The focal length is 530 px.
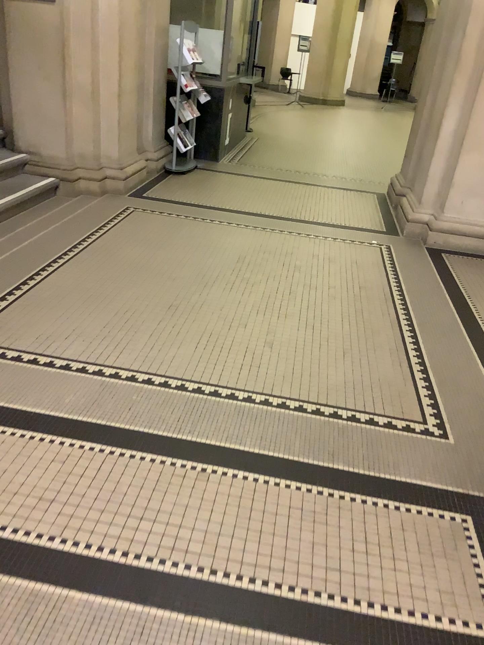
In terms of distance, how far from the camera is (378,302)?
3627 millimetres

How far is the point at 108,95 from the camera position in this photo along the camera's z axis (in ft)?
16.1

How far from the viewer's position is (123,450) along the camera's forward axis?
2066mm

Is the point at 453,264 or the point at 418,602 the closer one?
the point at 418,602

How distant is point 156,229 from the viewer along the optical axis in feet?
14.7

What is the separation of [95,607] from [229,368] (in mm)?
1366

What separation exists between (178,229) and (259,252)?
2.49 feet

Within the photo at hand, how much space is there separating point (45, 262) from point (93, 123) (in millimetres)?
1956

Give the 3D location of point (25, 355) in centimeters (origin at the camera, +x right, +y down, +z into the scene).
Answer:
(-104, 19, 258)

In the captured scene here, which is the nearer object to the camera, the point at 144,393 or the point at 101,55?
the point at 144,393

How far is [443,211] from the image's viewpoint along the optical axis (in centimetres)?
482

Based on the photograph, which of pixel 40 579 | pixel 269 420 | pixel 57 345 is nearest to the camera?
pixel 40 579

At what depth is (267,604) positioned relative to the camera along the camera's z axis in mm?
1545

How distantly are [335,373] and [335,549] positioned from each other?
111cm

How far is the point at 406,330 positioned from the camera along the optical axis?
3.29 metres

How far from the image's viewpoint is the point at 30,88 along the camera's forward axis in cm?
470

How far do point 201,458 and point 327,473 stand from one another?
493 millimetres

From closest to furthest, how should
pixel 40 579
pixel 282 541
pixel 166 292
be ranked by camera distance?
pixel 40 579, pixel 282 541, pixel 166 292

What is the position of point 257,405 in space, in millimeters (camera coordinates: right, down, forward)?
(73, 412, 2438)

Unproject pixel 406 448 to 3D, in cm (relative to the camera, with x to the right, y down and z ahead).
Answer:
(70, 57, 227)

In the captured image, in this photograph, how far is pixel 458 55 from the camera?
4.43 metres

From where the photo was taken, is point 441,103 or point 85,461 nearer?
point 85,461

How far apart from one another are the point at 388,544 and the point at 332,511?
0.21 m
